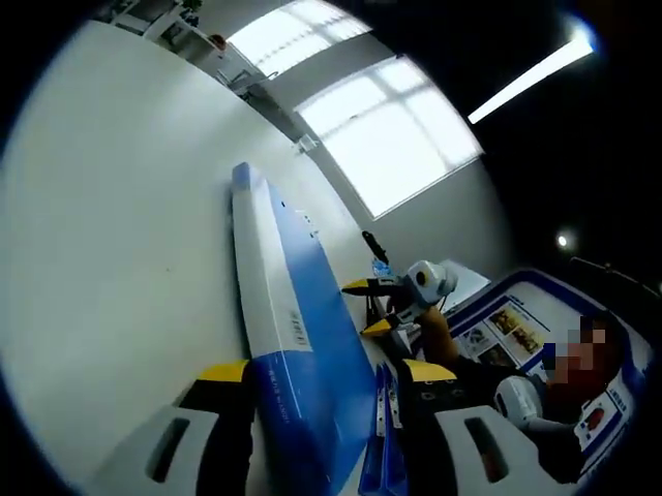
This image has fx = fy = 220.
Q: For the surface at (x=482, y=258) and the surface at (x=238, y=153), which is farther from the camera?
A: surface at (x=482, y=258)
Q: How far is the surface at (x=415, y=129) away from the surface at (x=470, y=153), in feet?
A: 2.5
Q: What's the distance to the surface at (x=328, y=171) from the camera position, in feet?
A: 8.0
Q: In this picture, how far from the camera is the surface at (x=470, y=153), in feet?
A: 6.7
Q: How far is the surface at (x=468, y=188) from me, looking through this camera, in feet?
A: 7.1
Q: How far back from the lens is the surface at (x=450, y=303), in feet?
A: 4.0
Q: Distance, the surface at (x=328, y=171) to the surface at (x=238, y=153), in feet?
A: 7.6
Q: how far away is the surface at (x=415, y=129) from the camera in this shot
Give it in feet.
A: 7.0
